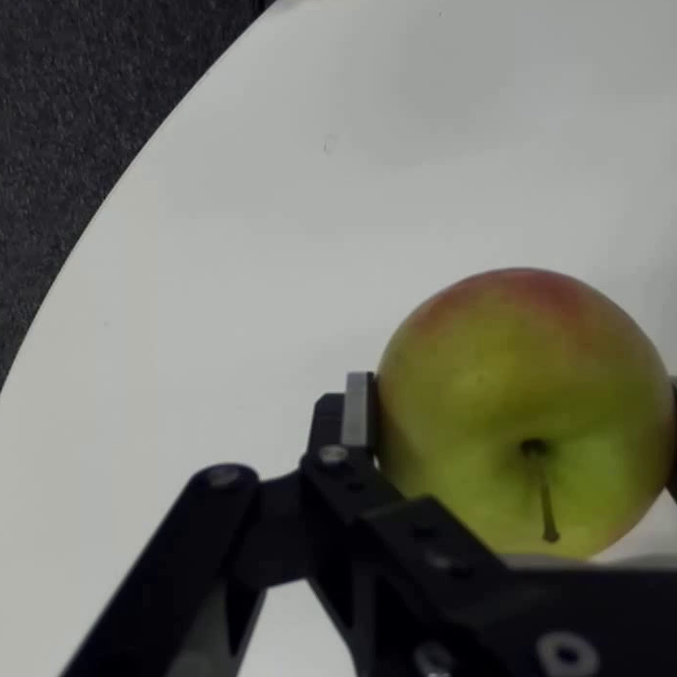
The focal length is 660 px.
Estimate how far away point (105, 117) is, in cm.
110.5
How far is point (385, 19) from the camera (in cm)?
27.4
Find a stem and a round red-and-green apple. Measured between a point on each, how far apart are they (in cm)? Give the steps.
Stem: at (534, 447), depth ≈ 13.9 cm
Round red-and-green apple: at (527, 399), depth ≈ 13.4 cm
Gap in the image plane ≈ 1.1 cm
Depth gap = 13.9 - 13.4 = 0.5 cm
Distance = sqrt(gap in the image plane^2 + depth gap^2) = sqrt(1.1^2 + 0.5^2) = 1.2 cm
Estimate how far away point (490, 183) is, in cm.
27.4
